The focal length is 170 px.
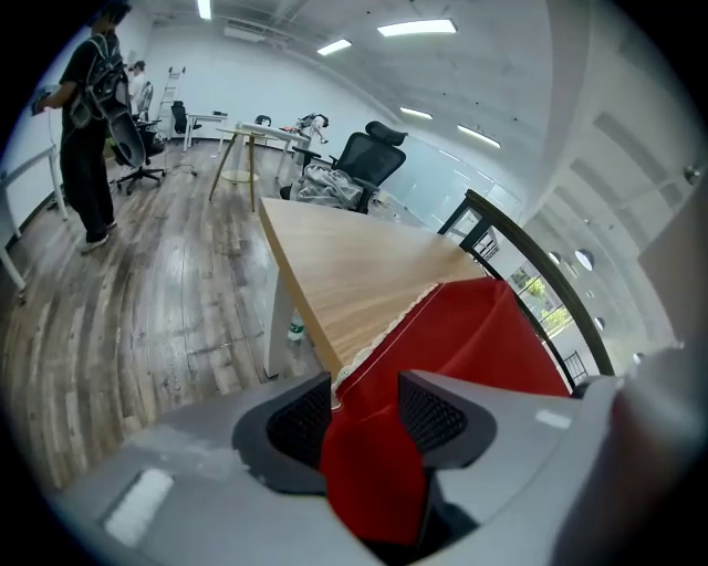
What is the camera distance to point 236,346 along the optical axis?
26.08 inches

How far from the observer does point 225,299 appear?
0.773 m

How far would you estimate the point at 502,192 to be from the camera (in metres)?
3.479

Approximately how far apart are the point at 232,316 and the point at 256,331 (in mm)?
150

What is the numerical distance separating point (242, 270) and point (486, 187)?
19.535ft

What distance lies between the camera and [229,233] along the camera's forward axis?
1.074m

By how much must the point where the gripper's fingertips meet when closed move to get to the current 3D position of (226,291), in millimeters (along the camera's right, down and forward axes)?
(-774, -37, 693)

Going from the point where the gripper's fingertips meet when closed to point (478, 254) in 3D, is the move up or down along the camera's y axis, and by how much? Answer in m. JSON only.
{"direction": "up", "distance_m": 0.224}

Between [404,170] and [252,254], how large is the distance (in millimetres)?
6216

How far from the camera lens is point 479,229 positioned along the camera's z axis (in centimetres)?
70.1

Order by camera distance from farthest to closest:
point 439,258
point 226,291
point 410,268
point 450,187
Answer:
point 450,187, point 226,291, point 439,258, point 410,268

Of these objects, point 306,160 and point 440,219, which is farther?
point 440,219

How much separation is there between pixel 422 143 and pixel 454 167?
1536 mm

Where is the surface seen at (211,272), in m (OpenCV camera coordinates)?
(-0.908, -0.098, 0.820)

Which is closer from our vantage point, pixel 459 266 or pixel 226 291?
pixel 459 266

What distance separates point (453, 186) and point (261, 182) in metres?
5.216

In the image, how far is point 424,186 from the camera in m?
4.922

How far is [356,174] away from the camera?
1.099 meters

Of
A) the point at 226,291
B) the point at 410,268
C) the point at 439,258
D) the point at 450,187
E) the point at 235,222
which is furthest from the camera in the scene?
the point at 450,187

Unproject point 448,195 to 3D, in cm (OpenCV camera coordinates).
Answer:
(277.2, -295.9, 452.4)

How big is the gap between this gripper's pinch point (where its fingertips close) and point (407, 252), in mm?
294

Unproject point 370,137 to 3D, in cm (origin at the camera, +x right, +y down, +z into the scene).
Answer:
(7.1, -115.0, 101.4)

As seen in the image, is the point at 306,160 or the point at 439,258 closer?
the point at 439,258

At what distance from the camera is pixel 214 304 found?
722 millimetres

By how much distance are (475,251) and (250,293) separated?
4.105 ft

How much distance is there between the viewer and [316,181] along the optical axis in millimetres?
861

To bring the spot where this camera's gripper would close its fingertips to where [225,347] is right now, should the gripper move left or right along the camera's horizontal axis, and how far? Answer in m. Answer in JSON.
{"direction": "left", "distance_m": 0.642}
